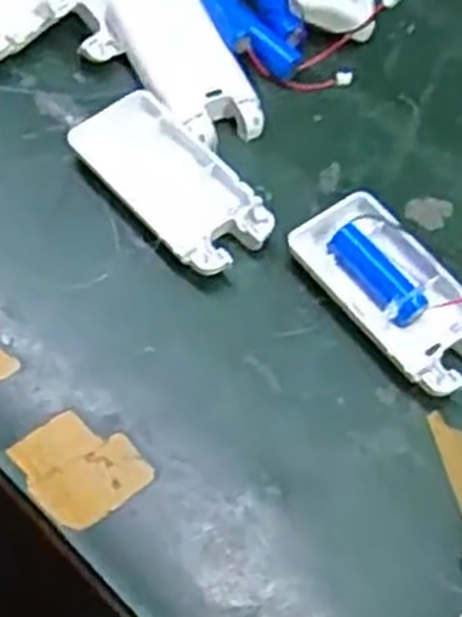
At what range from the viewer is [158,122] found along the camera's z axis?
0.421 metres

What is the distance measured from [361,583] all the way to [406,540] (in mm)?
25

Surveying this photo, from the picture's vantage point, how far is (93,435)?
0.360 meters

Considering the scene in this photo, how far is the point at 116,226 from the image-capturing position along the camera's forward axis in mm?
405

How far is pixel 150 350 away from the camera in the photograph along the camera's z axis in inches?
15.03

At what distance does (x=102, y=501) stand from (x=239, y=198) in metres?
0.145

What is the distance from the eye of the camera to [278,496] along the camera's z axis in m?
0.353

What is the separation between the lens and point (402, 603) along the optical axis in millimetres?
338

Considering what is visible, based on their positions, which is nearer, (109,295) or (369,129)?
(109,295)

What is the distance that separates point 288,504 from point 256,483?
14 mm

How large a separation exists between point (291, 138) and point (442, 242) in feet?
0.283

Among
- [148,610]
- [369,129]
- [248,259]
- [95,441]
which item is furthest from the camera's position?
[369,129]

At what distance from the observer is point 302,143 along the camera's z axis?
440 mm

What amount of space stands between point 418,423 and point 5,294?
0.579ft

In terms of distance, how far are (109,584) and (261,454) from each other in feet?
0.251

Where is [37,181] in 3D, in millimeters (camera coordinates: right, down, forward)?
(-85, -56, 414)

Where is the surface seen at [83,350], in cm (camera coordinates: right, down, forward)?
(-6.0, 1.7, 37.7)

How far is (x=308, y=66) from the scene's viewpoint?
44.9 centimetres

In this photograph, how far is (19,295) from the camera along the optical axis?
0.385 metres

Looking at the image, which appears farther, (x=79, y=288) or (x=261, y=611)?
(x=79, y=288)

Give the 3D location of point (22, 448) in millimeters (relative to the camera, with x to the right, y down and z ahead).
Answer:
(-79, 53, 351)

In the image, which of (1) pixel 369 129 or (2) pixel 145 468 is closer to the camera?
(2) pixel 145 468

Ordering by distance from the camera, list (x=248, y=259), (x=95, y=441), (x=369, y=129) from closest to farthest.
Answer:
(x=95, y=441)
(x=248, y=259)
(x=369, y=129)
